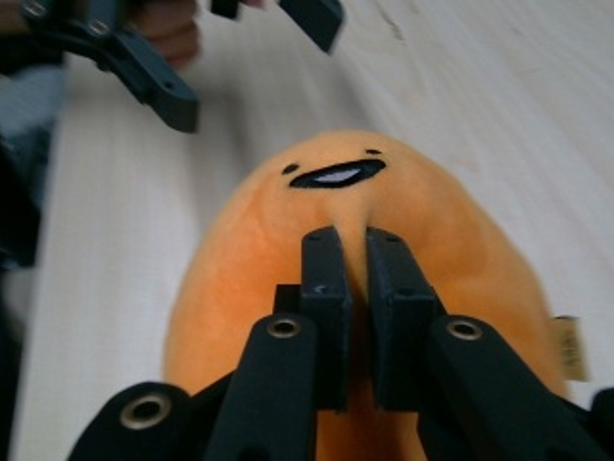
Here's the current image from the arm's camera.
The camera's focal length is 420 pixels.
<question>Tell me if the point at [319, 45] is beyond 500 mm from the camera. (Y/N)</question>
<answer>N</answer>
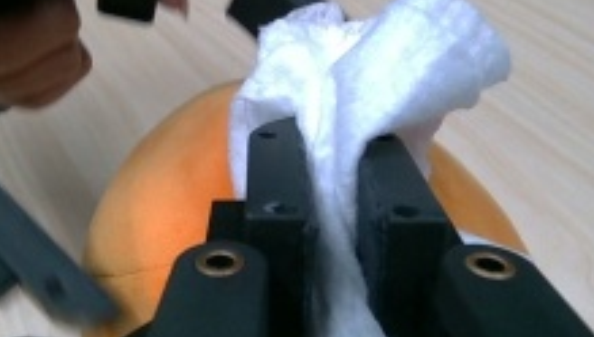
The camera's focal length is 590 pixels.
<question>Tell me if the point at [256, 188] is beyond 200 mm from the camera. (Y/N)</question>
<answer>N</answer>
